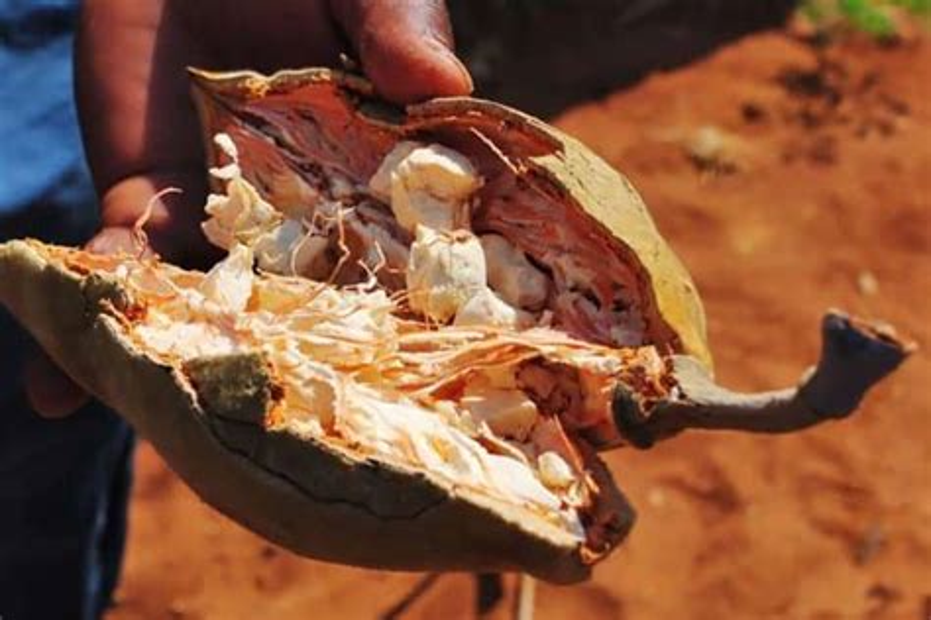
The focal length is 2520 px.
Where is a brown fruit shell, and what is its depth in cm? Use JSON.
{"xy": [513, 144], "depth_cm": 68.6}
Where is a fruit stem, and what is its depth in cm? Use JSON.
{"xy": [770, 409], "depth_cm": 60.0}
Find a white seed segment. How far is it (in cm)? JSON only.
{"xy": [427, 185], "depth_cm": 68.9}
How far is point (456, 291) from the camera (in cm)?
67.6
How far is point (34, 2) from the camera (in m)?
0.77
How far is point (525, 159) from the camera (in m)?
0.69
